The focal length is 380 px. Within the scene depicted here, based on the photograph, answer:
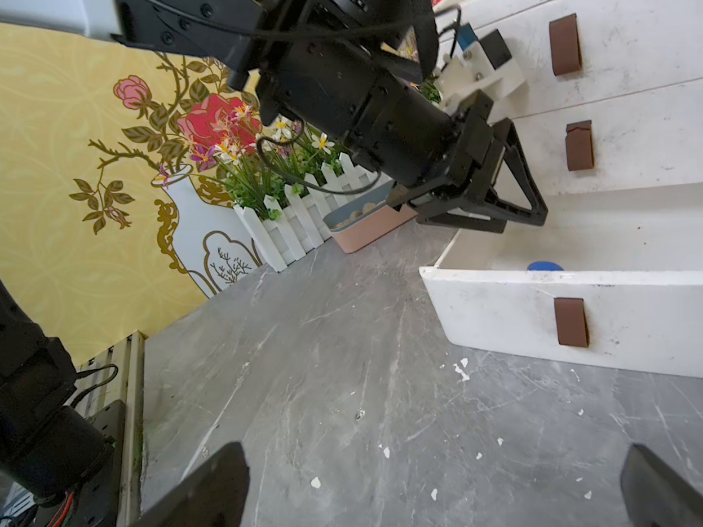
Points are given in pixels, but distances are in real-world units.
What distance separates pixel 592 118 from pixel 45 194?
74.7cm

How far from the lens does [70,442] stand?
0.44 metres

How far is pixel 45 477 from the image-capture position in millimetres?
428

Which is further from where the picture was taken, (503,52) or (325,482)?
(325,482)

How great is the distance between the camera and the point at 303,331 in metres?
0.49

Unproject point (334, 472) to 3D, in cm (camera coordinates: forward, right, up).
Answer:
(30.8, -0.9, -14.9)

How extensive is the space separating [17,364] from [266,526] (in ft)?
0.90

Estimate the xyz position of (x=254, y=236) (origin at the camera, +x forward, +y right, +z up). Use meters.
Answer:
(0.652, -0.147, 0.042)

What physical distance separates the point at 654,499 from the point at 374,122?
0.23m

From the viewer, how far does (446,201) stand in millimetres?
269

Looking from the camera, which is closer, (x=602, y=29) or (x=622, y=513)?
(x=622, y=513)

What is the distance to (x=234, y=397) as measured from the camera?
1.453 ft

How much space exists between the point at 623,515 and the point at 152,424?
456mm

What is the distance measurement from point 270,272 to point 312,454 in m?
0.39

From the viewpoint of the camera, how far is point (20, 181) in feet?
2.13

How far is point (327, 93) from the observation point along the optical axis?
0.817 ft

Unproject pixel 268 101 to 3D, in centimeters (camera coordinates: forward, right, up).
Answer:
(26.2, -5.2, 10.0)

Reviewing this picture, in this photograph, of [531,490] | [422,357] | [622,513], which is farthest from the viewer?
[422,357]

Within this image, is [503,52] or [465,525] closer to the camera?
[465,525]

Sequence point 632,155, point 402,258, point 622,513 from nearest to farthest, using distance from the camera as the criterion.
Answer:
point 622,513
point 632,155
point 402,258

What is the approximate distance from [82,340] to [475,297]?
0.70m

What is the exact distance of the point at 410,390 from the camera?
1.100 ft

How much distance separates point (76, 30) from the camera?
243 mm
